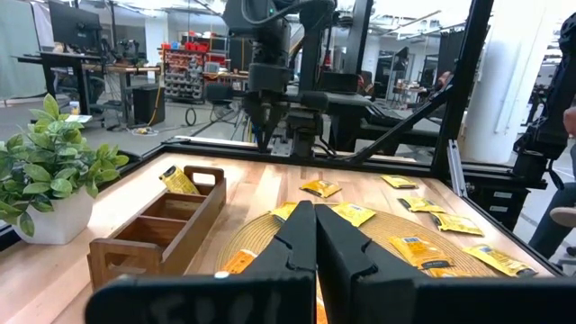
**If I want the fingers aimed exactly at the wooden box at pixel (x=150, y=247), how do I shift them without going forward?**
You'd go 15.4 centimeters left and 12.7 centimeters down.

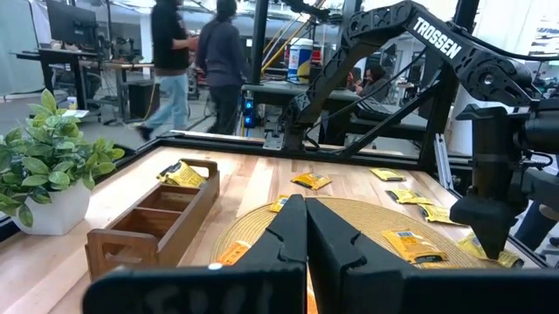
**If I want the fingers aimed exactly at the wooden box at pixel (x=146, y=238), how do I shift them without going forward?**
You'd go 15.5 centimeters left and 12.6 centimeters down.

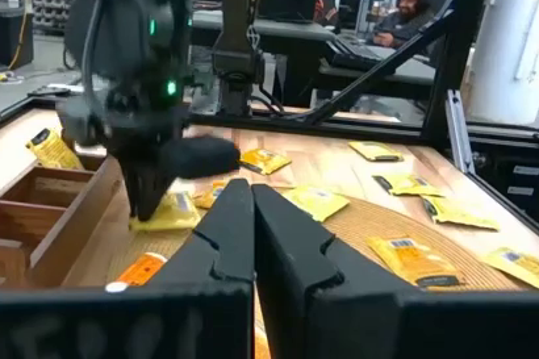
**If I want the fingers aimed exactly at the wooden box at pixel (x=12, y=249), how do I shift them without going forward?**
You'd go 15.5 centimeters left and 12.8 centimeters down.

